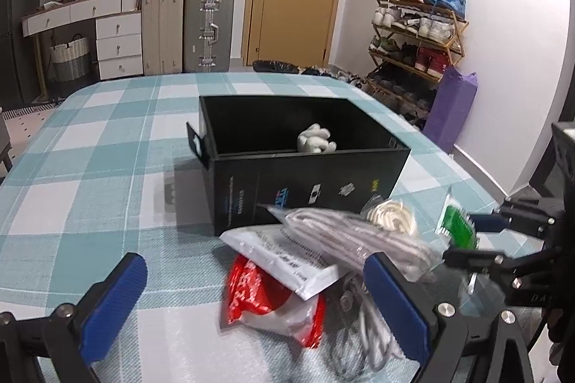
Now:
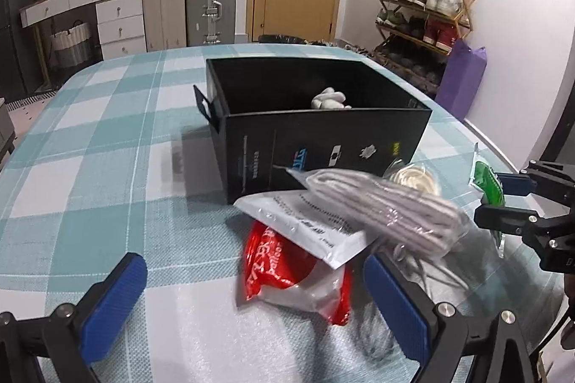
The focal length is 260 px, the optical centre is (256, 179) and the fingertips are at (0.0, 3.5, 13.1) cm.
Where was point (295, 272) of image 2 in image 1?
[272, 300]
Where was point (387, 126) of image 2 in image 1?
[366, 166]
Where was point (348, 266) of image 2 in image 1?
[322, 295]
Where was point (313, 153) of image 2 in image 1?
[295, 191]
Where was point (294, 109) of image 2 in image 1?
[278, 150]
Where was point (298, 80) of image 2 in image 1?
[285, 117]
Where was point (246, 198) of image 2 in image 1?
[231, 231]
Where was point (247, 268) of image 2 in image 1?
[230, 295]
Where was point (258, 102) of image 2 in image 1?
[245, 140]
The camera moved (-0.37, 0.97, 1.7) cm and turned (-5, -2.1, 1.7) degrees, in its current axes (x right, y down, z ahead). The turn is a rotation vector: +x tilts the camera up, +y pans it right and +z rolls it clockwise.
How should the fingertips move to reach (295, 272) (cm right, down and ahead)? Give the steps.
Match in image 1: (272, 300)
Lens distortion: small
Corrected for the turn = (272, 300) rotated by (5, 2.1, -1.7) degrees = (284, 273)
Shift in x = 284 - 295 = -11 px
Pixels from centre = 284 - 256 = 28 px
Depth = (focal length × move right - pixels from centre × move ahead) / shift = (260 × (-0.37) - 28 × 1.7) / (-11) = (-96.2 - 47.6) / (-11) = -143.8 / (-11) = 13.1 cm
Right of the camera ≈ 2.1 cm
Down from the camera ≈ 5.0 cm
From the fingertips = (right, down, depth) - fingertips = (2.1, 5.0, 13.1) - (0.0, 3.5, 13.1) = (2.1, 1.5, 0.0) cm
Between the fingers? maybe
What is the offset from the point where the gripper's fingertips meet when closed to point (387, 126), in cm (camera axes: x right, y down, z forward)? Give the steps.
Match in image 1: (366, 166)
Lens distortion: too large to triangulate
Depth ≈ 17.9 cm
Right of the camera ≈ 10.1 cm
Down from the camera ≈ -4.0 cm
From the fingertips = (right, down, depth) - fingertips = (10.1, -4.0, 17.9) - (0.0, 3.5, 13.1) = (10.1, -7.5, 4.8) cm
Between the fingers? no
